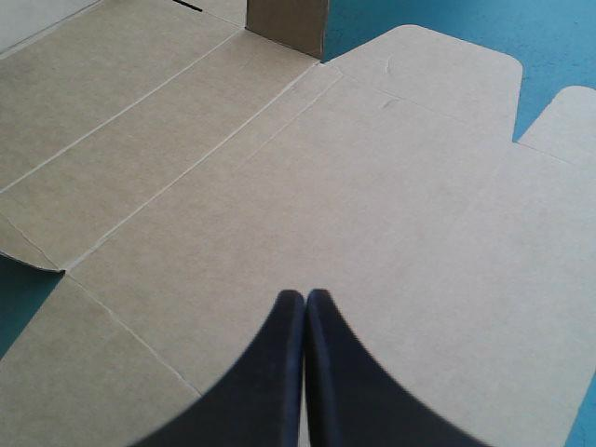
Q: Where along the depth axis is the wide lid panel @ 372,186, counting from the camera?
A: 33 cm
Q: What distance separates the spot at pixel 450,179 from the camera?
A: 33 cm
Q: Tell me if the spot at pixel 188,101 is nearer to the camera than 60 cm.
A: yes
